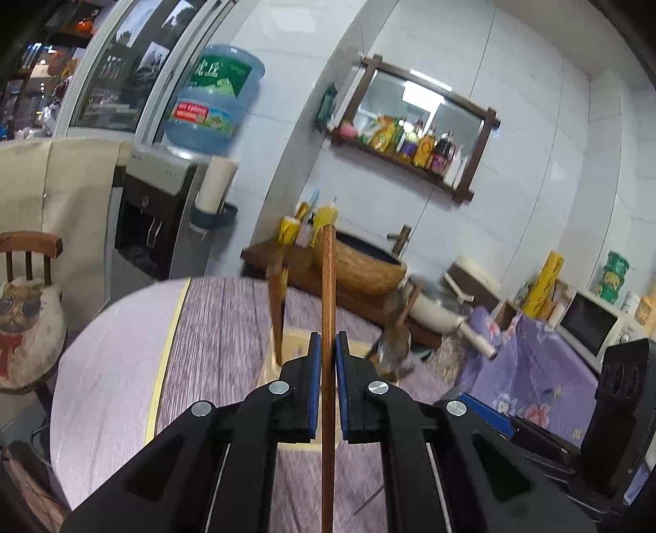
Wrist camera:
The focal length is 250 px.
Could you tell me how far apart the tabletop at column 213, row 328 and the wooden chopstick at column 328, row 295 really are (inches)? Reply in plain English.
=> The segment joining the tabletop at column 213, row 328 and the wooden chopstick at column 328, row 295 has a length of 15.1 in.
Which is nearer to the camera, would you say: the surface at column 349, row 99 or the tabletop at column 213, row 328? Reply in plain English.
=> Of the surface at column 349, row 99 and the tabletop at column 213, row 328, the one in front from the camera's view is the tabletop at column 213, row 328.
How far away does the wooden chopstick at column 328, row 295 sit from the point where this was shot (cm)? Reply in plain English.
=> The camera is separated from the wooden chopstick at column 328, row 295 by 12.6 cm.
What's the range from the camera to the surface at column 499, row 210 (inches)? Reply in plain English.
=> Seen from the camera, the surface at column 499, row 210 lies at a depth of 42.2 in.
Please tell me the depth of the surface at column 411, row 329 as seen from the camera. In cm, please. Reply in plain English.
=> Seen from the camera, the surface at column 411, row 329 lies at a depth of 83.2 cm.
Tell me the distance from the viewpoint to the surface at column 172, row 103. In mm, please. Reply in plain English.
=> The surface at column 172, row 103 lies at roughly 665 mm from the camera.
